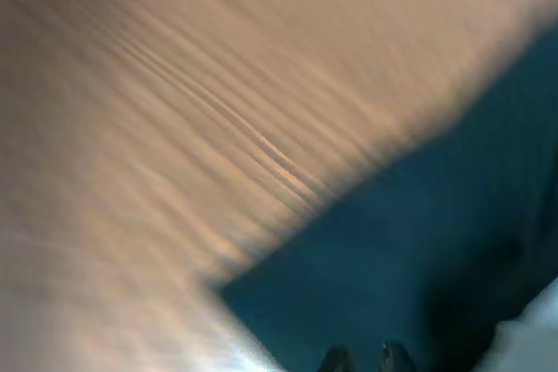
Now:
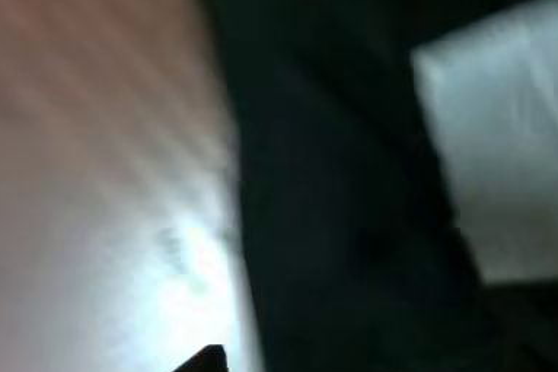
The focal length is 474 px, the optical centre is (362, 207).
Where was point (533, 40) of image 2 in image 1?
out of view
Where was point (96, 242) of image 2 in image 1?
out of view
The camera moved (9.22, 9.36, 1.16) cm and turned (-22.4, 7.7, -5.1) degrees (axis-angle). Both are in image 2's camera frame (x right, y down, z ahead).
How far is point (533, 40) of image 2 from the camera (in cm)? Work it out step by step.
In image 1: out of view, so can't triangulate
Depth ≈ 14.0 cm
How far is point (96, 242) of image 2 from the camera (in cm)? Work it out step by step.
In image 1: out of view, so can't triangulate
Depth ≈ 17.0 cm
